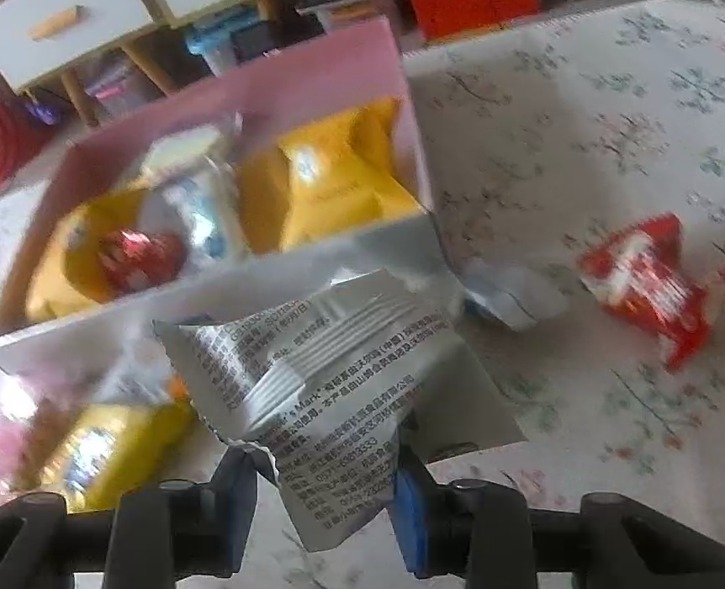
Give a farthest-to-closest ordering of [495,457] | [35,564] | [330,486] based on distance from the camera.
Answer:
[495,457]
[330,486]
[35,564]

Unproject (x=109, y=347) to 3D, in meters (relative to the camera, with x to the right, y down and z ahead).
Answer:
(-0.128, 0.027, 0.298)

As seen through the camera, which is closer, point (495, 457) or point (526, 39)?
point (495, 457)

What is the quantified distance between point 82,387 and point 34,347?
3.5cm

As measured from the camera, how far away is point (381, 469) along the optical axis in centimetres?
12.5

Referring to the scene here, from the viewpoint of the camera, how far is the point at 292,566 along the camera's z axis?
0.217m

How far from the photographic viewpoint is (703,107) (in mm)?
307

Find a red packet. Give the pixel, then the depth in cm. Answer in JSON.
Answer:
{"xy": [654, 287], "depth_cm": 21.2}

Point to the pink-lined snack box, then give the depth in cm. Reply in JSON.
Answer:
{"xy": [187, 303], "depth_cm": 27.5}

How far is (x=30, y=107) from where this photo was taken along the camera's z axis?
1.267 m

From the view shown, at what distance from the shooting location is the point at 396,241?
25.6 centimetres

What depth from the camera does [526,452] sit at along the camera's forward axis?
22.0 centimetres

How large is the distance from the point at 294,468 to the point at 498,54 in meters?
0.353

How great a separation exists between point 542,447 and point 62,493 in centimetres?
20.5

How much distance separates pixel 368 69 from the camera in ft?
1.299

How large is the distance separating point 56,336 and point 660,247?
0.284 m

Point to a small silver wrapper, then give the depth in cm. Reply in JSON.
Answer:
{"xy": [506, 294], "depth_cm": 23.9}

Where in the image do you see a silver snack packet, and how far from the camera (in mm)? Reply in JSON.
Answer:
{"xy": [322, 387], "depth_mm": 130}

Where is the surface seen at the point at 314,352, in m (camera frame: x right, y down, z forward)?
(-0.010, 0.013, 0.135)

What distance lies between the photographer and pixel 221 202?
1.092 ft

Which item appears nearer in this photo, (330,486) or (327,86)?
(330,486)
